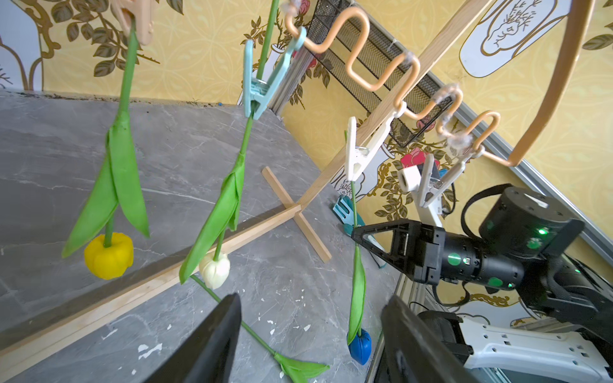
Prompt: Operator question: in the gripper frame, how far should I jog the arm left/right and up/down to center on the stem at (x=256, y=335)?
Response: Left 3.1 inches, down 10.1 inches

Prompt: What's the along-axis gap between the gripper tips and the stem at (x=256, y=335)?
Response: Approx. 5.3 inches

